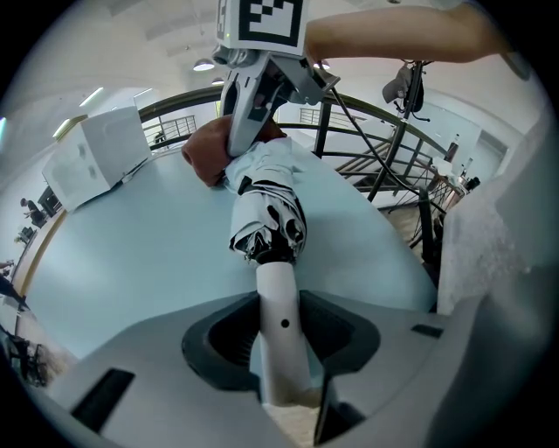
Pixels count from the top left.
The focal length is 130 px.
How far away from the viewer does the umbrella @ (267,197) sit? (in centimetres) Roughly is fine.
The depth is 11 centimetres.

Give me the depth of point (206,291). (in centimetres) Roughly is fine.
Close to 11 centimetres.

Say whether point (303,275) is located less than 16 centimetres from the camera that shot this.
Yes

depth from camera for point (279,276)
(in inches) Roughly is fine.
Around 4 inches.

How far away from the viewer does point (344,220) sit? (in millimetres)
Close to 186 millimetres.

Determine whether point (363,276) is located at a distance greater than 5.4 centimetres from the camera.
Yes

